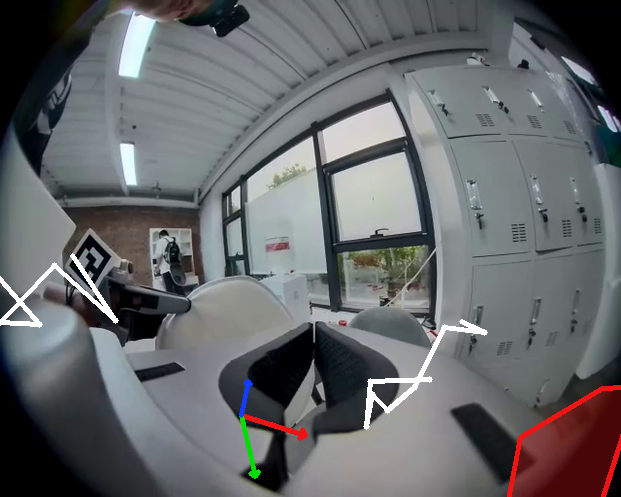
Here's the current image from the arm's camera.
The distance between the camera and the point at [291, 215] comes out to 1.91 m.
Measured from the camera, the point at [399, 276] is 1.24 m away.
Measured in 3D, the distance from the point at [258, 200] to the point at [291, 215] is 0.87 m.
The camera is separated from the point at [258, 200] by 2.34 m.
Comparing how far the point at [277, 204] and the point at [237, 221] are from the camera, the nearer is the point at [277, 204].
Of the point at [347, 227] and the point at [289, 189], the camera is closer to the point at [347, 227].
